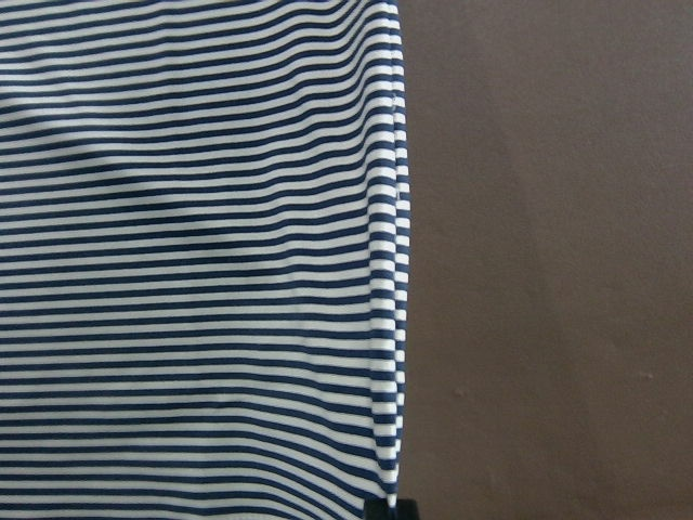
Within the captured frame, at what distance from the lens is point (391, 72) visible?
0.19m

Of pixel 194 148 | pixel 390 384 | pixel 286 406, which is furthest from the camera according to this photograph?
pixel 194 148

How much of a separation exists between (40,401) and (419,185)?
0.604 ft

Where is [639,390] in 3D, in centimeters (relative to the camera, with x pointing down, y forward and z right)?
(5.3, 20.0, 11.6)

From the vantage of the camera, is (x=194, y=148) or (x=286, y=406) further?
(x=194, y=148)

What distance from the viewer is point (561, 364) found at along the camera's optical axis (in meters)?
0.20

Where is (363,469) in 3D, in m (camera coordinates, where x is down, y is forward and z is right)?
(0.069, 0.164, 0.005)

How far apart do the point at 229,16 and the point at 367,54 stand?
6.8cm

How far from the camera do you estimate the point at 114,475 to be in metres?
0.20

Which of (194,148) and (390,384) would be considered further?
(194,148)

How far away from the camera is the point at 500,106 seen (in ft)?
0.69

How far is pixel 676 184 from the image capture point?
0.20m

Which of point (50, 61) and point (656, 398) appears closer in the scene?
point (656, 398)

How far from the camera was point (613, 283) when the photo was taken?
0.663ft

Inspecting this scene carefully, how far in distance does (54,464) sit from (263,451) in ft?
0.30

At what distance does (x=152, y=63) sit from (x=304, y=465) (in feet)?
0.58

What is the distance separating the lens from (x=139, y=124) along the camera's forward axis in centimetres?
21.7

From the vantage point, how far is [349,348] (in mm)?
179

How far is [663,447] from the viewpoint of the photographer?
0.20 meters

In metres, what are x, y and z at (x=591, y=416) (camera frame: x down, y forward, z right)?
(0.064, 0.201, 0.098)

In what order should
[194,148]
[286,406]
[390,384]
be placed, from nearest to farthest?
[390,384] < [286,406] < [194,148]

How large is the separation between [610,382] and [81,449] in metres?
0.22

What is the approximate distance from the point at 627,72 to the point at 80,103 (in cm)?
23.3
